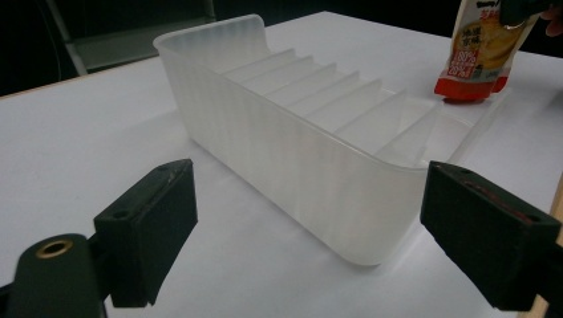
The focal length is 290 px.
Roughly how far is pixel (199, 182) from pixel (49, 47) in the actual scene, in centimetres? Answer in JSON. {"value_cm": 153.9}
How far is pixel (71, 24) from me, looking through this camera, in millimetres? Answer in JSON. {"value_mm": 1285}
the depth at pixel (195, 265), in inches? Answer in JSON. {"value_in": 7.2}
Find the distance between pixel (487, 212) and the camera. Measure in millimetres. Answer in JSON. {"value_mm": 69}
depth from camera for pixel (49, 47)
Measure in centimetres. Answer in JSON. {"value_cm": 129.7}
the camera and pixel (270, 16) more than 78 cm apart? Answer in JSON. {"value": true}
